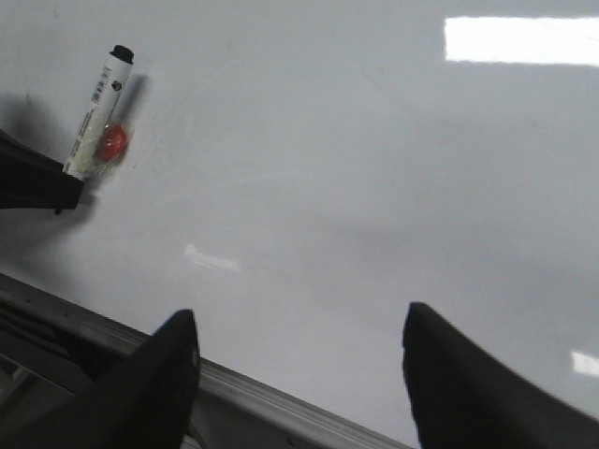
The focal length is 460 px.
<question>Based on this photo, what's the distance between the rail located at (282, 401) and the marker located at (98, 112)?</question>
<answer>0.223 m</answer>
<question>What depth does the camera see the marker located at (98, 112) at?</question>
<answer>0.308 m</answer>
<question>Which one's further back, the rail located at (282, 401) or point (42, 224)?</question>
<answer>point (42, 224)</answer>
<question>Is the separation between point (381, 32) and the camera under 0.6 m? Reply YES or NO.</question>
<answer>YES</answer>
